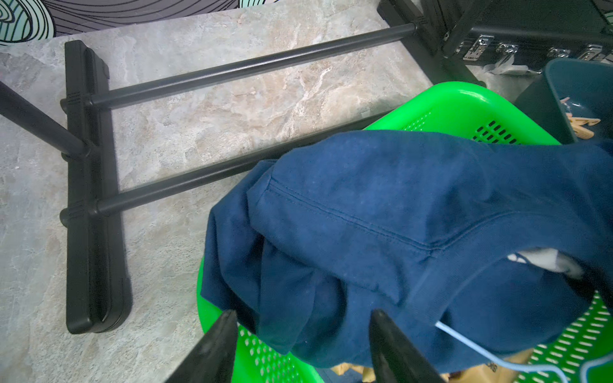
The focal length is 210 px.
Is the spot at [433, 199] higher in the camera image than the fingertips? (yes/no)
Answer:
yes
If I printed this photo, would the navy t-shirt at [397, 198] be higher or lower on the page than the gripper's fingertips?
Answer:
higher
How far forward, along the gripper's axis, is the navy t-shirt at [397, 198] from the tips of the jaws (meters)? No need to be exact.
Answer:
roughly 0.08 meters
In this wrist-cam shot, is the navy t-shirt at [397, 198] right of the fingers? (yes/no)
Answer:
yes
